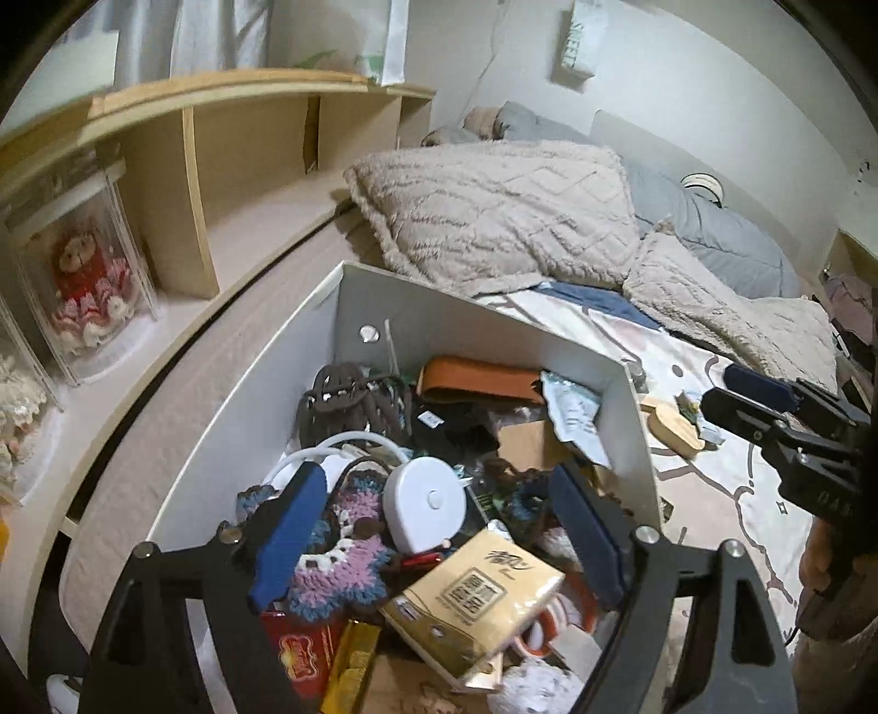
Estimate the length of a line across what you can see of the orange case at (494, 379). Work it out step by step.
Real size ≈ 10.1 cm
Edges: (419, 378), (539, 380)
Size in pixels = √((539 − 419)² + (380 − 378)²) = 120 px
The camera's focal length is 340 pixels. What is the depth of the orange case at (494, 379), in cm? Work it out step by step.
Depth = focal length × real size ÷ size in pixels = 340 × 10.1 ÷ 120 = 28.6 cm
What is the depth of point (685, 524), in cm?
27.8
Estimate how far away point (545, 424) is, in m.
0.247
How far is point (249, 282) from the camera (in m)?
0.439
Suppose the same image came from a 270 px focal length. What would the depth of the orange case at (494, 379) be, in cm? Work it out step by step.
Depth = focal length × real size ÷ size in pixels = 270 × 10.1 ÷ 120 = 22.7 cm
